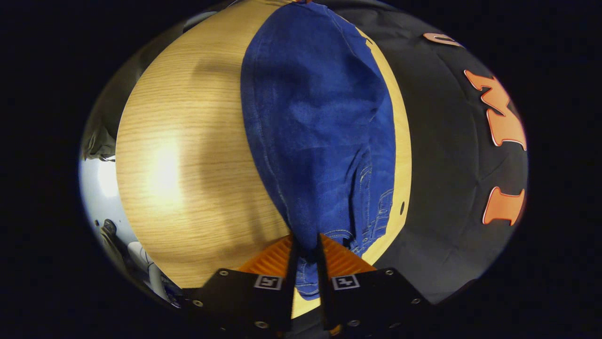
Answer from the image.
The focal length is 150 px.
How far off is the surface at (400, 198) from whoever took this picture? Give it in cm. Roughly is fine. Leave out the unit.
36
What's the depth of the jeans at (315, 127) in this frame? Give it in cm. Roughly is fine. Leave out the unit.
12
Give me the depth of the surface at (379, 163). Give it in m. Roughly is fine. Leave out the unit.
0.21
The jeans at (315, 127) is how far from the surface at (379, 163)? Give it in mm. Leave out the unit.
144
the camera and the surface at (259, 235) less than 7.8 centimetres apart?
No
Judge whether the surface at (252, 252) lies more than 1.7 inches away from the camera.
Yes
